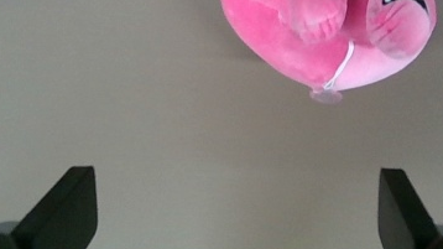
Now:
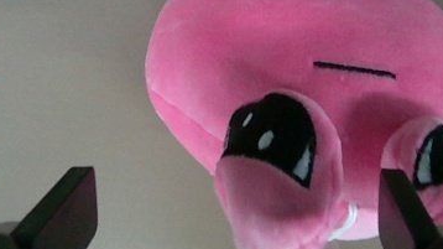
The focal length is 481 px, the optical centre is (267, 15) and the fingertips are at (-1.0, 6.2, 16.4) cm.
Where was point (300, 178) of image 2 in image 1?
out of view
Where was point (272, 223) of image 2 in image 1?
[314, 4]
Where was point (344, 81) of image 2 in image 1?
out of view
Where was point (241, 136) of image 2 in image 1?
out of view
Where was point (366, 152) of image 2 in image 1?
[359, 7]
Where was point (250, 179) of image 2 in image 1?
out of view
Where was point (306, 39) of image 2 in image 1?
out of view
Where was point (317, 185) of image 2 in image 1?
out of view
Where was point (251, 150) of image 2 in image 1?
out of view
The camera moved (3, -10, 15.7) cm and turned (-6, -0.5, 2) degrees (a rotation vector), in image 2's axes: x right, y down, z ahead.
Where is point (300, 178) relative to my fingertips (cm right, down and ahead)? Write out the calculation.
In image 1: out of view, so can't triangulate
Depth ≈ 15.4 cm
Right of the camera = (x − centre x) × depth / focal length = (300 − 267) × 15.4 / 481 = 1.1 cm
Down from the camera = (y − centre y) × depth / focal length = (178 − 15) × 15.4 / 481 = 5.2 cm
From the fingertips = (right, down, depth) − fingertips = (1.1, 5.2, 15.4) − (-1.0, 6.2, 16.4) = (2.1, -1.0, -1.0) cm
If I closed now, would that point be between the fingertips? maybe
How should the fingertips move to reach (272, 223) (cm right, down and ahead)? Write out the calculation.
In image 1: (314, 4)
Lens distortion: small
With the camera's turn undone = (314, 4) rotated by (6, 0.5, -2) degrees = (317, -48)
Disparity in y = -48 − 223 = -271 px
Pixels from centre = -48 − 15 = -63 px
Depth = (focal length × move down − pixels from centre × move ahead) / disparity = (481 × (-10) − (-63) × 15.7) / (-271) = (-4810 − (-989.1)) / (-271) = -3820.9 / (-271) = 14.1 cm
Right of the camera = (x − centre x) × depth / focal length = (272 − 267) × 14.1 / 481 = 0.1 cm
Down from the camera = (y − centre y) × depth / focal length = (223 − 15) × 14.1 / 481 = 6.1 cm
From the fingertips = (right, down, depth) − fingertips = (0.1, 6.1, 14.1) − (-1.0, 6.2, 16.4) = (1.1, -0.1, -2.3) cm
If I closed now, would that point be between the fingertips? yes
